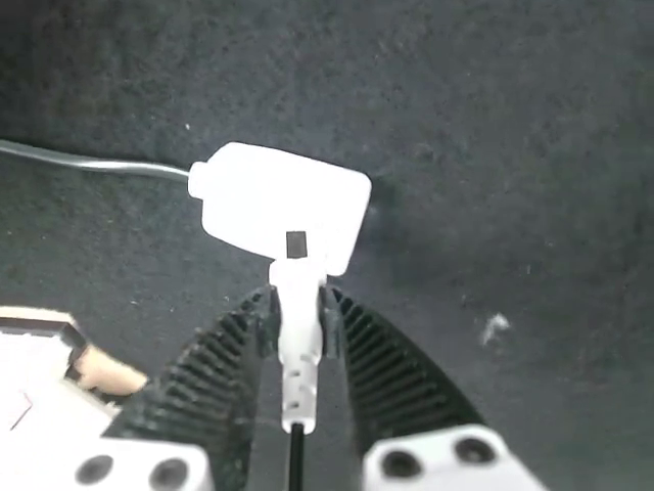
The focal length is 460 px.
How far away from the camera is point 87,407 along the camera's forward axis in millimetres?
208

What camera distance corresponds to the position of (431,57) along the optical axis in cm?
13.1

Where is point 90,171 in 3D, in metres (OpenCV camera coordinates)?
(-0.082, -0.024, 0.166)

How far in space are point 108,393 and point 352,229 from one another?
0.584 ft

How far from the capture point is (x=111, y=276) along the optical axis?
0.19 meters

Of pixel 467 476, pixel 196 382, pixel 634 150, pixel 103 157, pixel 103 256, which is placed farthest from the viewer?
pixel 103 256

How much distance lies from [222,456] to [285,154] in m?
0.10

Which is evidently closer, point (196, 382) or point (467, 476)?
point (467, 476)

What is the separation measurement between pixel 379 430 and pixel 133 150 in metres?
0.12

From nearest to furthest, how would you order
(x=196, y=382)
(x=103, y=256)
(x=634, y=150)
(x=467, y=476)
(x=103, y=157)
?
1. (x=467, y=476)
2. (x=196, y=382)
3. (x=634, y=150)
4. (x=103, y=157)
5. (x=103, y=256)

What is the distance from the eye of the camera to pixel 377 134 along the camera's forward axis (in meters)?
0.14

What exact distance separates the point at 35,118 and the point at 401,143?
0.406ft

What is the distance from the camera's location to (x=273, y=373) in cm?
20.5

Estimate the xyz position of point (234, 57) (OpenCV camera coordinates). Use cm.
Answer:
(-2.6, -5.4, 13.8)

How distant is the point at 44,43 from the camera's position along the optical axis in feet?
0.47

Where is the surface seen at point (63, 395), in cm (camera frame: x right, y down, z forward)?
(-11.5, 7.0, 20.9)

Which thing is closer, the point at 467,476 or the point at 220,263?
the point at 467,476

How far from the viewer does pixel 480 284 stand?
0.17m

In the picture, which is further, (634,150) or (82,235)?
(82,235)

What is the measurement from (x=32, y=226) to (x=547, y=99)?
18.9 cm

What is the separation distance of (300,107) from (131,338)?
0.13m

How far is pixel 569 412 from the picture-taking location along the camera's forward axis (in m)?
0.19

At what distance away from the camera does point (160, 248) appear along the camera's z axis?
0.18 m
